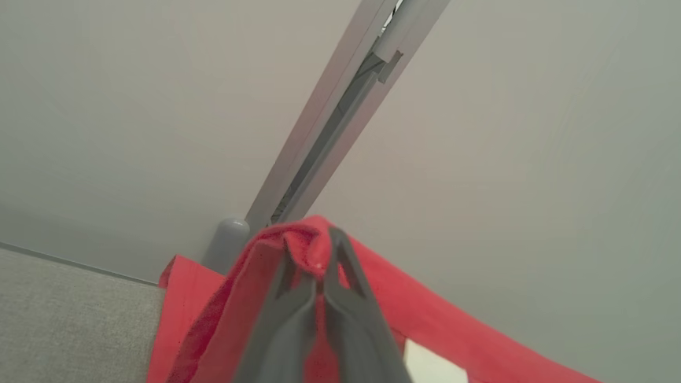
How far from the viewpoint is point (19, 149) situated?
0.37 metres

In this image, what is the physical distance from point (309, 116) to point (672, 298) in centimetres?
71.2

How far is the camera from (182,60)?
345 mm

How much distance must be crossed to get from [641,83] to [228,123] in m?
0.44

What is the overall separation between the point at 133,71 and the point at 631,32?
1.569 feet

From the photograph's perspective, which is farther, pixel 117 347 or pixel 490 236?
pixel 490 236

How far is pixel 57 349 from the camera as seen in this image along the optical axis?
6.81 inches

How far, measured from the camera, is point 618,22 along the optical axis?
37.7cm

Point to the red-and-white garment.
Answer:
(514, 372)

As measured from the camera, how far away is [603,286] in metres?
0.64

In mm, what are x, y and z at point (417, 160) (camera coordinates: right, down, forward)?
(89, -37, 462)

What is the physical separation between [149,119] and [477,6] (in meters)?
0.33

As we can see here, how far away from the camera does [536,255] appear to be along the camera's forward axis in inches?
22.91

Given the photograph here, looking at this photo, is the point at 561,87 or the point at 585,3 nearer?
the point at 585,3

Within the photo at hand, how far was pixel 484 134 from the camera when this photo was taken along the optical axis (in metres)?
0.45

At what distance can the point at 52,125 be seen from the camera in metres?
0.36

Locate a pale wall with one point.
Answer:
[59, 70]

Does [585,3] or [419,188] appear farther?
[419,188]

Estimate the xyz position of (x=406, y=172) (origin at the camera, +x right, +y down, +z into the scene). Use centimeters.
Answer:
(7.9, -2.2, 47.0)
